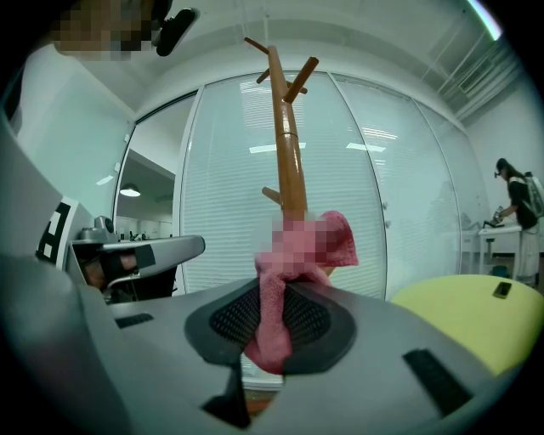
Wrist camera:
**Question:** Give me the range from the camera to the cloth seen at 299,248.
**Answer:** 9.4 cm

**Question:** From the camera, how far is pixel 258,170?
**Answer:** 60.0 cm

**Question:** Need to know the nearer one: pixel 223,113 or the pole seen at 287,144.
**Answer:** the pole seen at 287,144

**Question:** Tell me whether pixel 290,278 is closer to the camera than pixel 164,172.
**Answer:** yes

